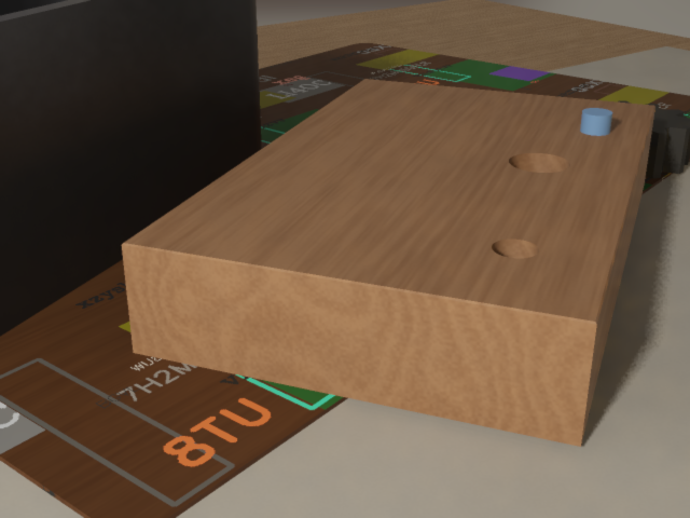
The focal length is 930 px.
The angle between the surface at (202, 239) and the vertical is 90 deg.
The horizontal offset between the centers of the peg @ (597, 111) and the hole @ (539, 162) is 5cm.
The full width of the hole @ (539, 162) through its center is 2cm.
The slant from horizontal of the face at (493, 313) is 90 deg.
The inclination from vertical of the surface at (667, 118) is 90 deg.
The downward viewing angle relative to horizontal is 25 deg.
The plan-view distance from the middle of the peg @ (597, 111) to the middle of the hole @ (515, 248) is 13cm.
